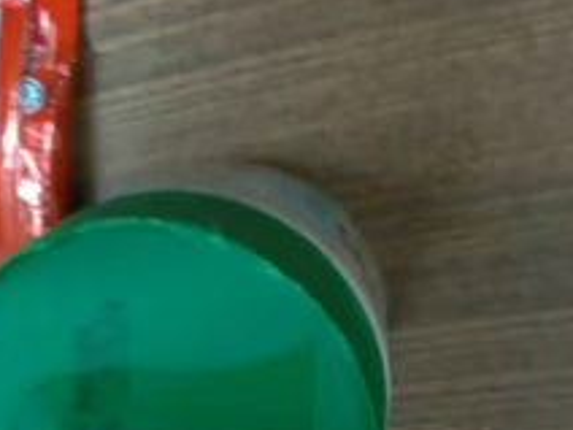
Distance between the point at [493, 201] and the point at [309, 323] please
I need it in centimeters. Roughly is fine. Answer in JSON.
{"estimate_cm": 9}
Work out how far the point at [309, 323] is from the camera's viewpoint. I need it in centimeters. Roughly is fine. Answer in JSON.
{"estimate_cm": 11}
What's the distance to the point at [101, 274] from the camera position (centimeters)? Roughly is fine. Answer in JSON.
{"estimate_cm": 12}
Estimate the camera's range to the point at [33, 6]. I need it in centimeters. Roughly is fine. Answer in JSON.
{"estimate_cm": 19}
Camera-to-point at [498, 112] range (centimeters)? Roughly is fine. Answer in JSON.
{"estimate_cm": 19}
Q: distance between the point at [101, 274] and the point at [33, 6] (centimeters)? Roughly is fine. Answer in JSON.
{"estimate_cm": 10}
